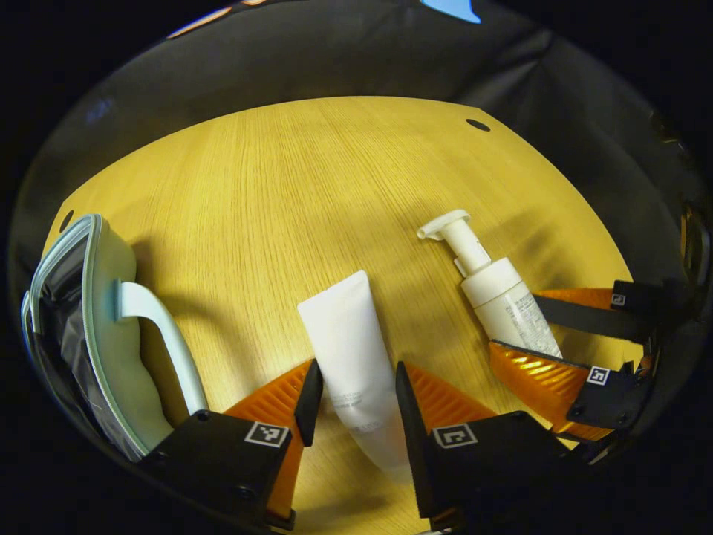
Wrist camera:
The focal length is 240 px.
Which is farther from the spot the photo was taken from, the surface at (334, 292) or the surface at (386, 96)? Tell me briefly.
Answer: The surface at (386, 96).
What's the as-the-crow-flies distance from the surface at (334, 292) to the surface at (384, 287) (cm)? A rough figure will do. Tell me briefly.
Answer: That's roughly 4 centimetres.
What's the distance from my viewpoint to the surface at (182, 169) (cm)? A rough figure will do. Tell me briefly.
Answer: 23 centimetres, roughly.
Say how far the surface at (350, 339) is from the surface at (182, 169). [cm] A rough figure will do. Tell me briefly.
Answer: About 32 centimetres apart.
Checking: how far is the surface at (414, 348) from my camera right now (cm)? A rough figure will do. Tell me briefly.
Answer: The camera is 15 centimetres from the surface at (414, 348).
